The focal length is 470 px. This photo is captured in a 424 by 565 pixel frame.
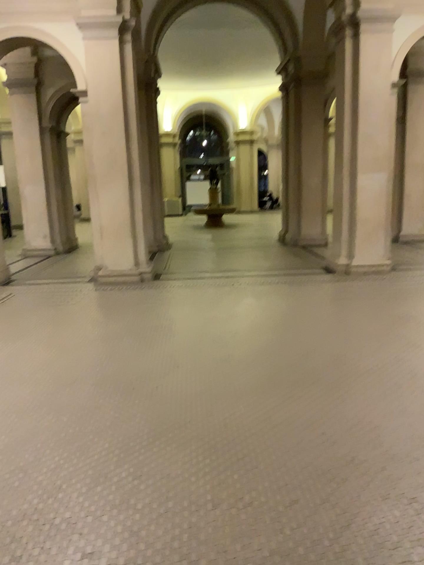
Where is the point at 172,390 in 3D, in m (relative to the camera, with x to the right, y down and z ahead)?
(-0.31, 0.91, 3.73)

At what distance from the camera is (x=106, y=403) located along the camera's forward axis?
3533 millimetres

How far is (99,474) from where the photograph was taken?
264cm

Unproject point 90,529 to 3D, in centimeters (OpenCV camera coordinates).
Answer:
(-57, 120, 222)

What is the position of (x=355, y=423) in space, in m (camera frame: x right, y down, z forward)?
(0.97, 0.99, 3.13)

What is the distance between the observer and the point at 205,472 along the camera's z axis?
2635 mm

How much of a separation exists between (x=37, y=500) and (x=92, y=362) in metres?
1.98

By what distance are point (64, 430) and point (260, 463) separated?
4.44 ft

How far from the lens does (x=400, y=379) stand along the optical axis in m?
3.82

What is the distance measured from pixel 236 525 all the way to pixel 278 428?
0.95m

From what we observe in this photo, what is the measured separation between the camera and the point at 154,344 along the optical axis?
4.78 metres

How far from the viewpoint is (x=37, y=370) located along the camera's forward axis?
13.8ft

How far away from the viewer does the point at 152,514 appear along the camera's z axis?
2.31m

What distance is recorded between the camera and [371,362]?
13.8ft

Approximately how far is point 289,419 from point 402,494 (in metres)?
0.94

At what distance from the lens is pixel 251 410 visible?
132 inches
